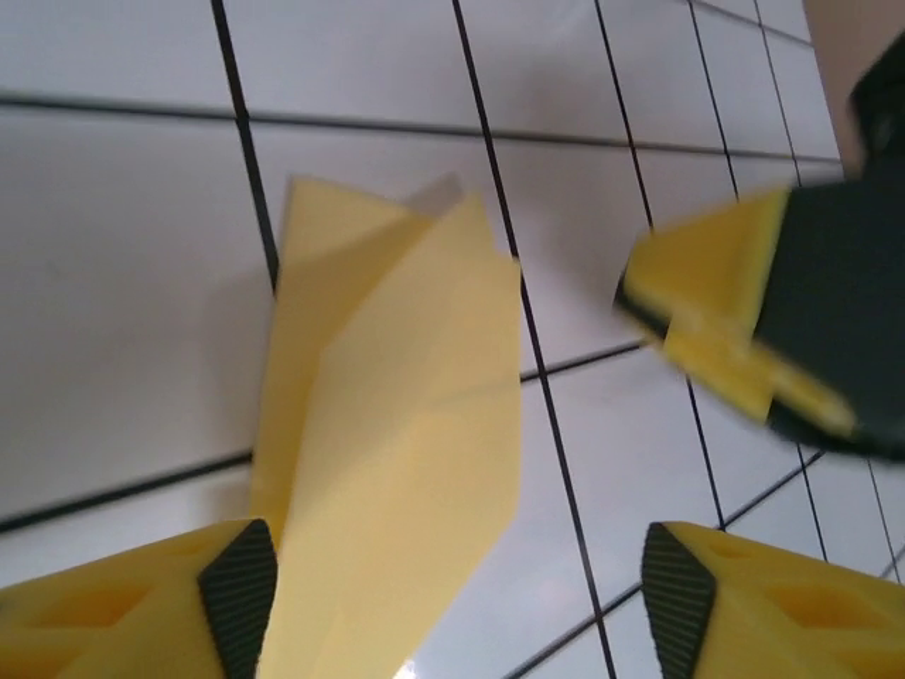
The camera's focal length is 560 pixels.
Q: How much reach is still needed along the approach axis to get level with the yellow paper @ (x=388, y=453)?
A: Something like 3 in.
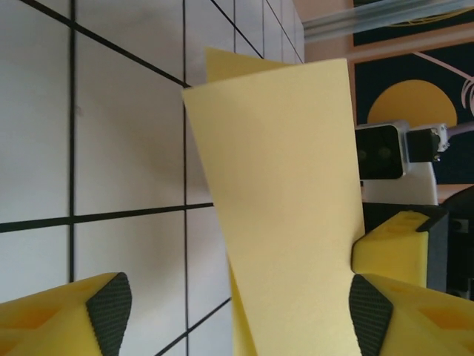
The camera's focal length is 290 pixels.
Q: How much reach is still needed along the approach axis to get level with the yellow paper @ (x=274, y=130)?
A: Something like 2 in.
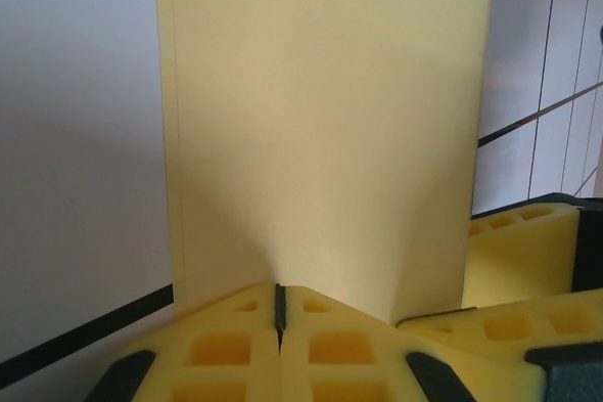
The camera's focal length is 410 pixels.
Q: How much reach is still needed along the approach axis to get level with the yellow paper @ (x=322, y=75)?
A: Something like 1 in.
